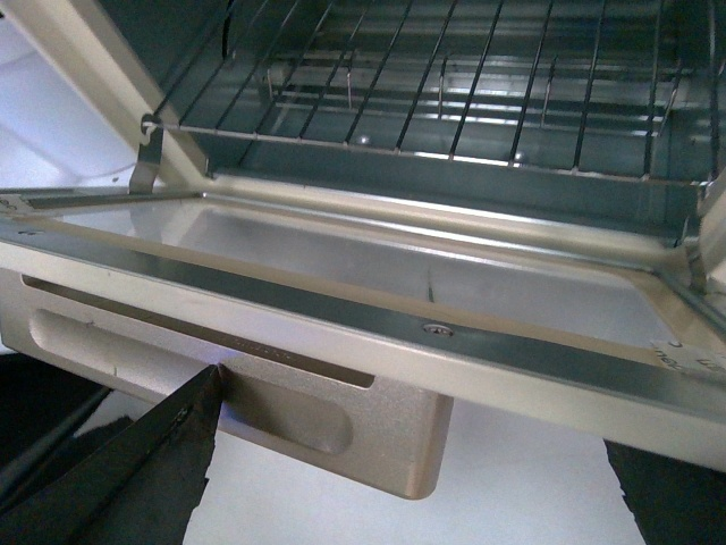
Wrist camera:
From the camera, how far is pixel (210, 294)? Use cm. 8.8
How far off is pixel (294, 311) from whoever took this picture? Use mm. 84
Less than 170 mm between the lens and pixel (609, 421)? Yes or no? yes
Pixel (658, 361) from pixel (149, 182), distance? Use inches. 10.4
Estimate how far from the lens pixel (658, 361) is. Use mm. 84
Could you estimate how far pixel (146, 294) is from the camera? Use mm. 94
